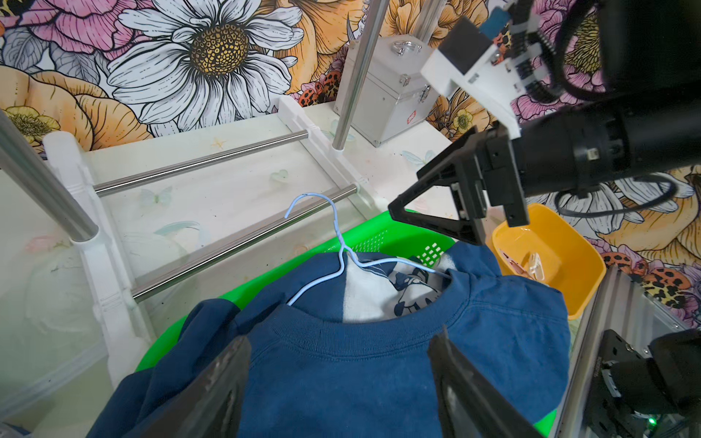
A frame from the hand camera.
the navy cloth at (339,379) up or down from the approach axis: down
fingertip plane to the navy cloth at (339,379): 5.1 cm
